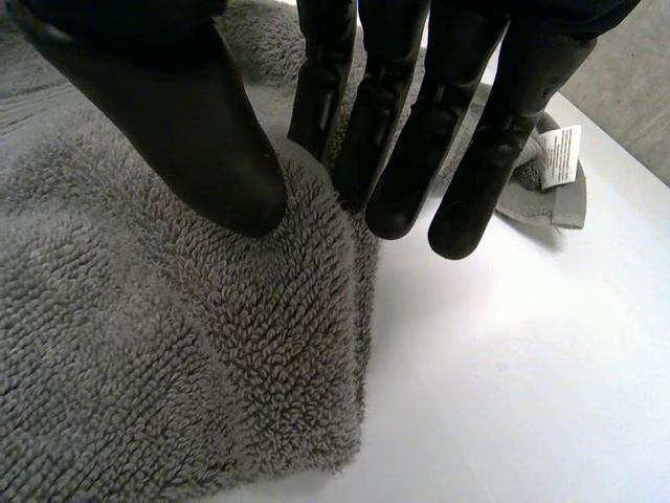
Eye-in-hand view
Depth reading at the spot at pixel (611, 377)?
About 218 millimeters from the camera.
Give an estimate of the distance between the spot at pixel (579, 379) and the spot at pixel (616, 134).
About 506 millimeters.
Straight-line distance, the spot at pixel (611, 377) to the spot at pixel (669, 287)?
I get 163 millimeters.
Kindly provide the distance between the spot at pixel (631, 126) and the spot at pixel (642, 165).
57 millimeters
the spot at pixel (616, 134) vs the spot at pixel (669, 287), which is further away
The spot at pixel (616, 134), it's more distant.
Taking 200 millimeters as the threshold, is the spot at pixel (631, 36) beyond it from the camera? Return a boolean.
true
